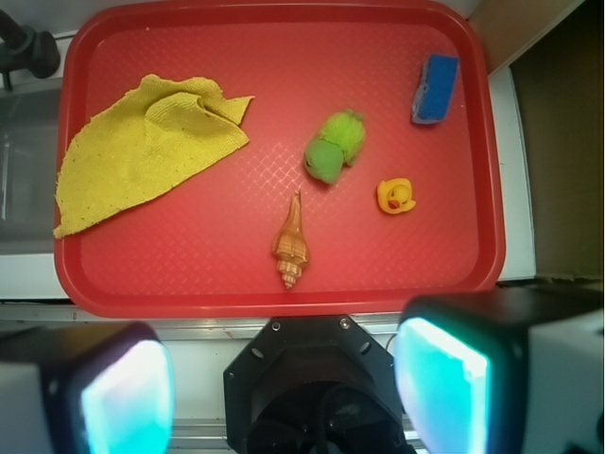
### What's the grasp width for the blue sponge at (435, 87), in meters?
0.031 meters or so.

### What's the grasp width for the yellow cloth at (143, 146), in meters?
0.089 meters or so.

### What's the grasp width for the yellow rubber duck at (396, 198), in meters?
0.031 meters or so.

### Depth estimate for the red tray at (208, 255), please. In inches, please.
About 11.1 inches from the camera.

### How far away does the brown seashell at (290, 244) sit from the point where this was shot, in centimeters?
Its depth is about 26.0 centimeters.

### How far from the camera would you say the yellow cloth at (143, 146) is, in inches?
Approximately 11.1 inches.

